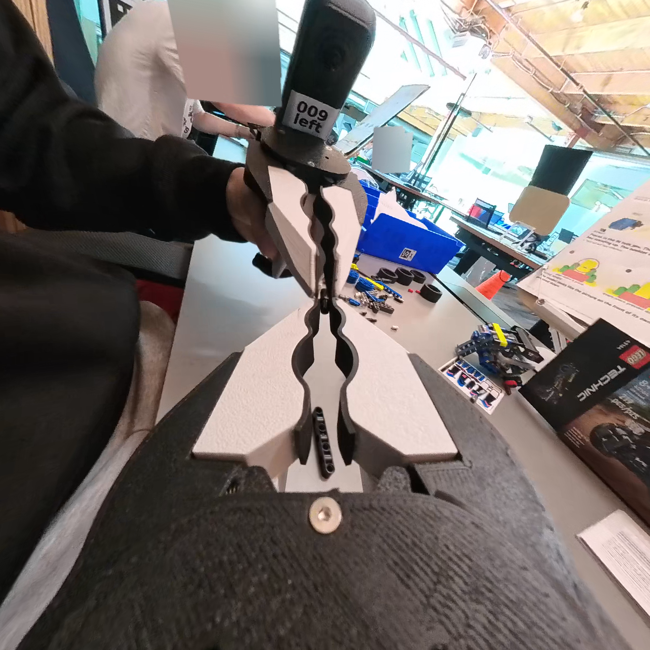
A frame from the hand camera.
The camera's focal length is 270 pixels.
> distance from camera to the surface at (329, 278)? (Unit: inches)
6.3 in.
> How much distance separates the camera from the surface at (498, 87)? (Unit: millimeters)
4851 mm.
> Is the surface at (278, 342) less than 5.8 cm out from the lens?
No.
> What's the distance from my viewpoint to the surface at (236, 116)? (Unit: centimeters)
104.4 cm.
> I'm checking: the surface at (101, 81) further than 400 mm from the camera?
Yes.
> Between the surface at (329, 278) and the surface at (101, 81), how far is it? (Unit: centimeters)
137.4 cm.
